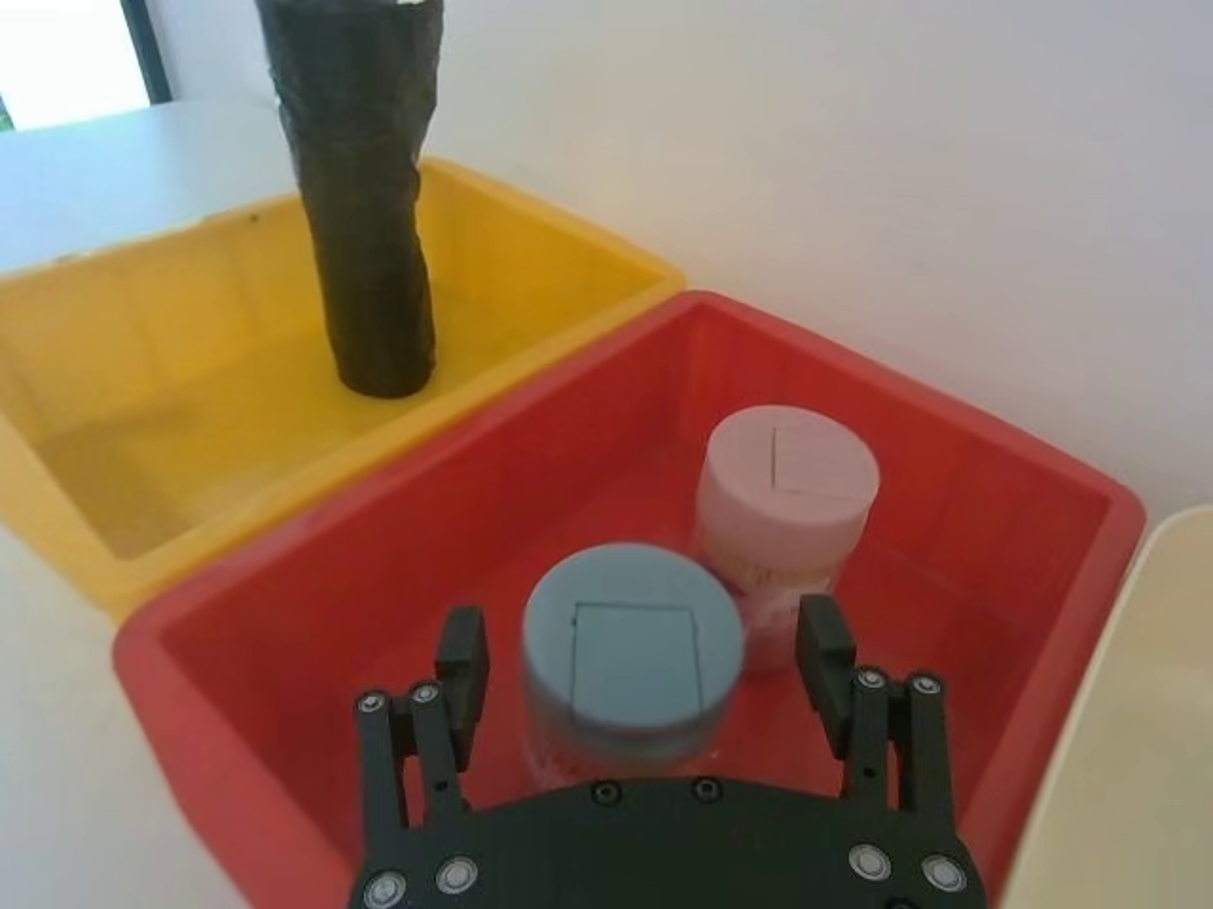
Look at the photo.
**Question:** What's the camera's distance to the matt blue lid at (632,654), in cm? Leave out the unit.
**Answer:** 16.2

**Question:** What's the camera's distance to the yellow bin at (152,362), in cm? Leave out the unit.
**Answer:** 32.9

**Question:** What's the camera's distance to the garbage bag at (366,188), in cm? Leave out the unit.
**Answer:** 27.8

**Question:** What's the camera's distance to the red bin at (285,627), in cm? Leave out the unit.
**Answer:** 20.5

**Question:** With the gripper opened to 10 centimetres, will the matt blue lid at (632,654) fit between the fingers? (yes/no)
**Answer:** Yes

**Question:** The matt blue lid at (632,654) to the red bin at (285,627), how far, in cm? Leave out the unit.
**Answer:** 10.4

